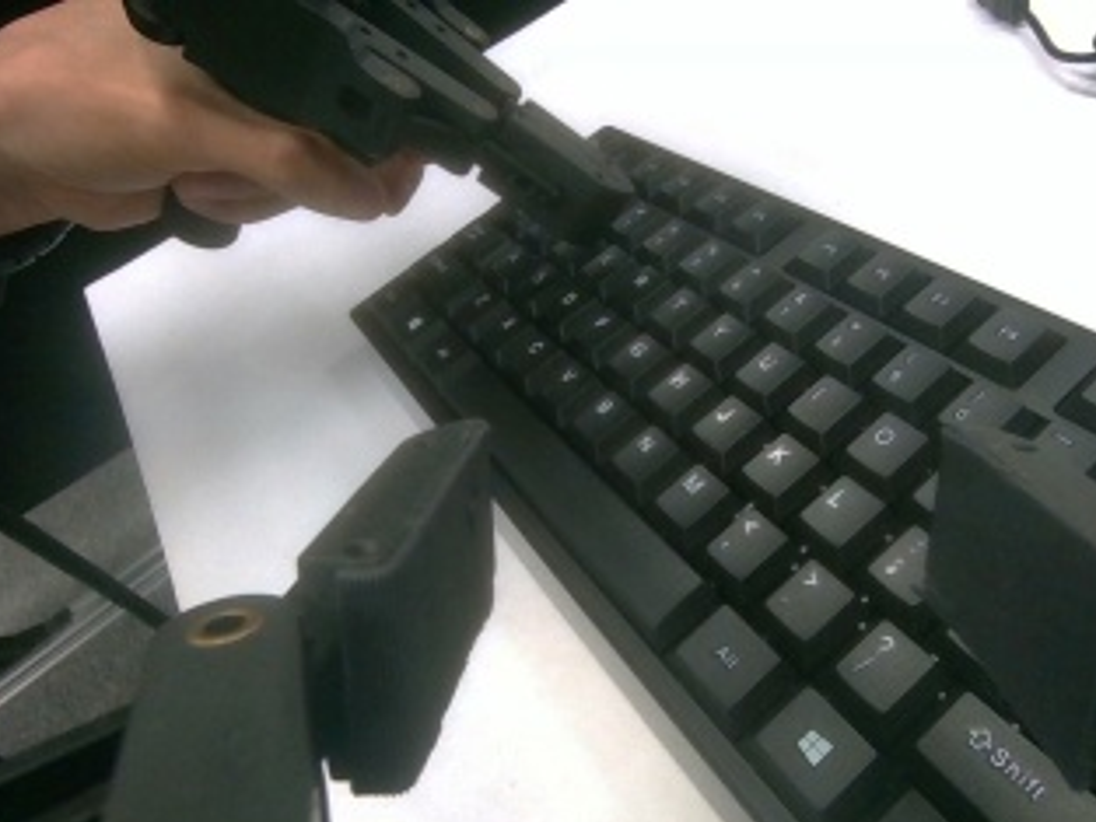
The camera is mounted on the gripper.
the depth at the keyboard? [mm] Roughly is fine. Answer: Approximately 202 mm
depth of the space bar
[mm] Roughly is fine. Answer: Approximately 173 mm
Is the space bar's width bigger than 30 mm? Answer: Nope
